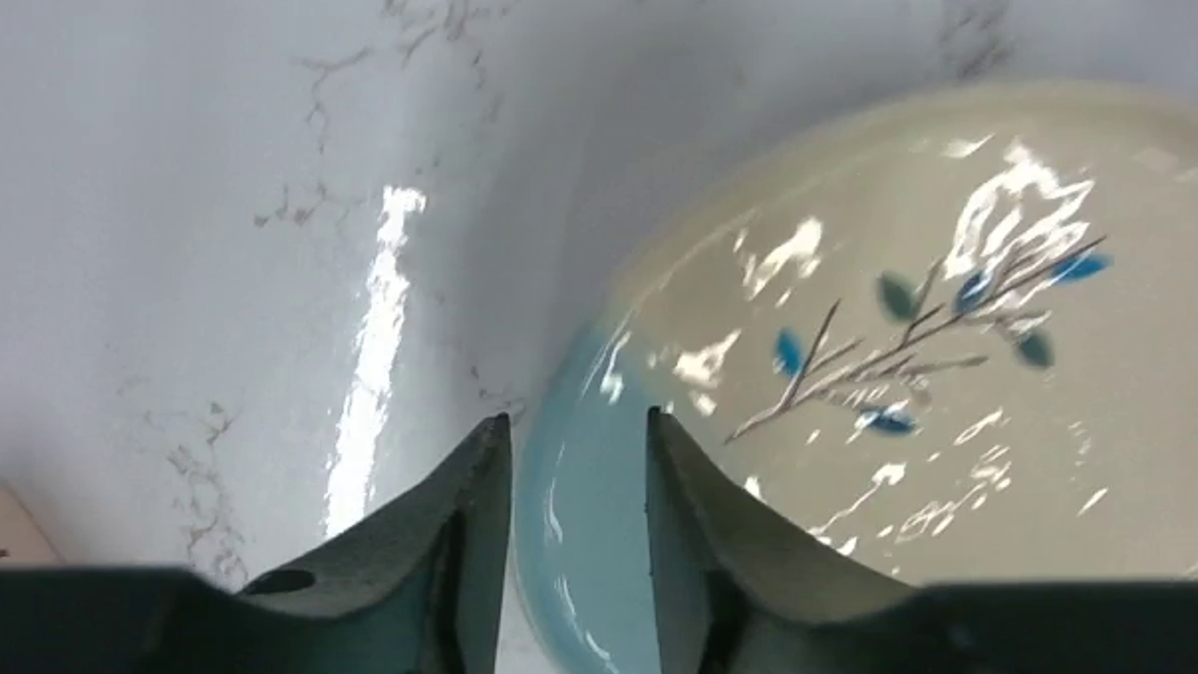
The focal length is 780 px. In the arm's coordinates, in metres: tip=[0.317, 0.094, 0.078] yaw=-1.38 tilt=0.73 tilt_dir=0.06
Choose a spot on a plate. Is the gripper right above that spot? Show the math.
Plate: at (859, 333)
Going straight down, the gripper lands at: (552, 368)
Offset right in the image: about 0.075 m
Offset up in the image: about 0.011 m
Image right, in the arm's axes = (cos(yaw), sin(yaw)) = (cos(-1.38), sin(-1.38)) = (0.190, -0.982)
Image up, in the arm's axes = (-sin(yaw), cos(yaw)) = (0.982, 0.190)
Move = offset right * image right + offset up * image up = 0.075 * (0.190, -0.982) + 0.011 * (0.982, 0.190) = (0.025, -0.072) m
New position = tip + move = (0.317, 0.094) + (0.025, -0.072) = (0.342, 0.022) m
Length of the move = sqrt(0.025^2 + (-0.072)^2) = 0.076 m
Lined up (within 0.02 m)? 0.076 >= 0.02, so no
